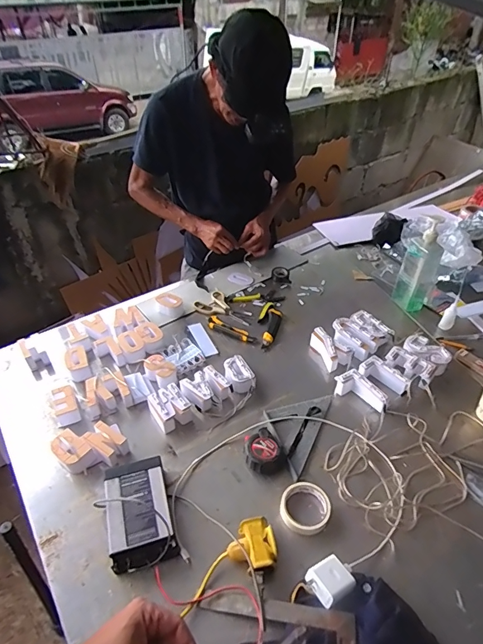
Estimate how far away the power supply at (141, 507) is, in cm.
74.6
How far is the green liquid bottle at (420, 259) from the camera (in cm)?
115.2
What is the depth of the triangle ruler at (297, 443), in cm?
90.6
